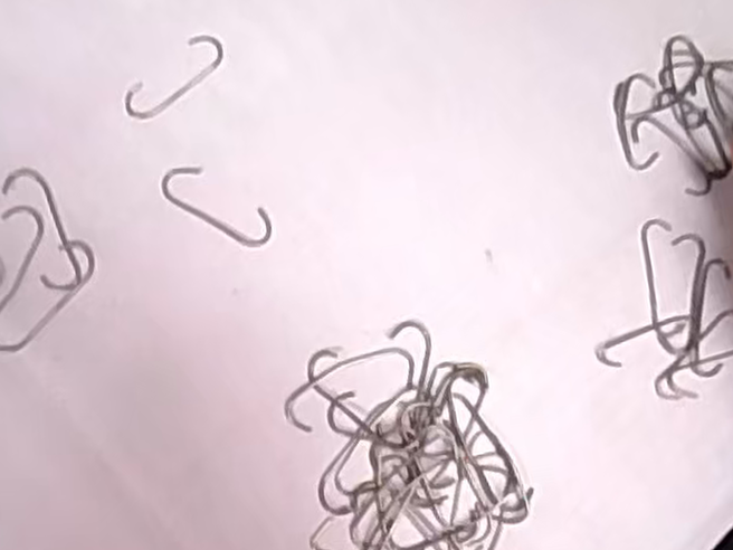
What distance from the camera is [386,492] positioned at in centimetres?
30.0

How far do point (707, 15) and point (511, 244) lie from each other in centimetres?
11.6

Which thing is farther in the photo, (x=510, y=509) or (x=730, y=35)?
(x=730, y=35)

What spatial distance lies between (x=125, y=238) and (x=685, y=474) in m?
0.216

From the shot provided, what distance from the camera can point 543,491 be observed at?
0.305m

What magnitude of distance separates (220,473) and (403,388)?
72mm

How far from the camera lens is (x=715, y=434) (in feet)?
1.041

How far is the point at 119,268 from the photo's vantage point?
0.306 meters

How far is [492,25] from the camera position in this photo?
338 mm

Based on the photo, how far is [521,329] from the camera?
318mm

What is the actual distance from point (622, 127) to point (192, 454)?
0.650 feet

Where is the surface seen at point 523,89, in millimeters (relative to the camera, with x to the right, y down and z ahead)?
(57, -68, 336)

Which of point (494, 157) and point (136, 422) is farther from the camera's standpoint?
point (494, 157)

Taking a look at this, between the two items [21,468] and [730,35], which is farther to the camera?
[730,35]

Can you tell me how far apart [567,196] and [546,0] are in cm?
7.4

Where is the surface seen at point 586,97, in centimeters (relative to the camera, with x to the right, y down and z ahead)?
(8.1, -6.5, 33.8)

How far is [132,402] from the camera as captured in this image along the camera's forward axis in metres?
0.296

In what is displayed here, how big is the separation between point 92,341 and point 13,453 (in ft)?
0.155

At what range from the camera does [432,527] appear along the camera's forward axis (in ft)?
0.986

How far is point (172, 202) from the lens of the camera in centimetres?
31.2

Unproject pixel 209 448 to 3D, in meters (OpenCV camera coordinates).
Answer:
(-0.055, 0.061, 0.296)
